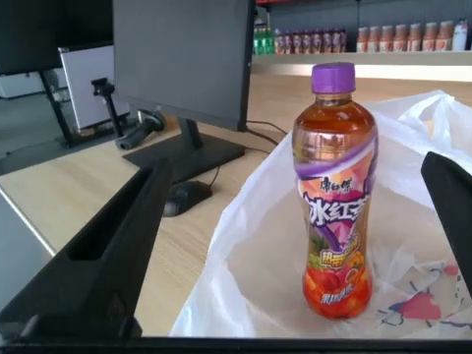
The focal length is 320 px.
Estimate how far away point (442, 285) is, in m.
0.304
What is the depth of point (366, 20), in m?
2.027
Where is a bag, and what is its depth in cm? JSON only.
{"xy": [409, 265], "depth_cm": 33.1}
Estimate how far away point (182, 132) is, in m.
0.676
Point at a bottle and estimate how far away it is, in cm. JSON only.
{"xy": [334, 132], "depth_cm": 21.3}
